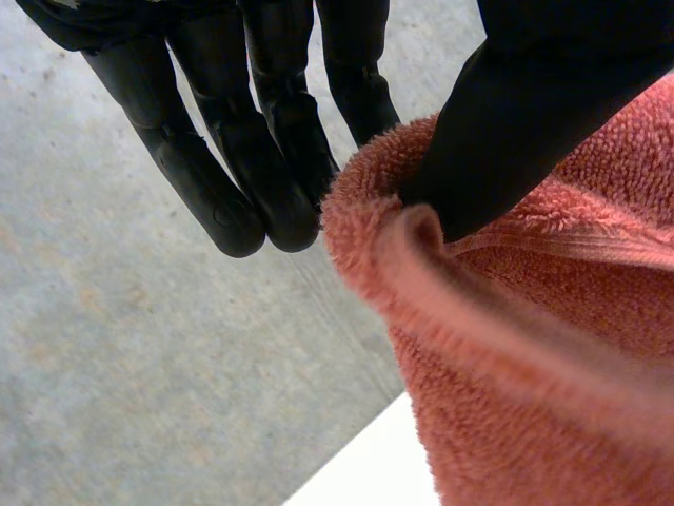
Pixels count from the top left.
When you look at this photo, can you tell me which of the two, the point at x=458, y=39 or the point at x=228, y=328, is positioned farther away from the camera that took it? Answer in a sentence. Out of the point at x=458, y=39 and the point at x=228, y=328, the one further from the camera is the point at x=458, y=39.
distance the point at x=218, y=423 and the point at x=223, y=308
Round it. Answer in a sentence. The distance of the point at x=218, y=423 from the point at x=223, y=308 is about 18cm.
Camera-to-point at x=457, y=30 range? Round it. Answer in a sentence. The distance between the lens and the point at x=457, y=30 is 91cm.
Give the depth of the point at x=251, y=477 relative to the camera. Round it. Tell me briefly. Measured from the camera, the point at x=251, y=477 is 67cm away.
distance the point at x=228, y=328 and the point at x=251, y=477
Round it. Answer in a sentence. In the real scene, the point at x=228, y=328 and the point at x=251, y=477 are separated by 24cm, point to point.
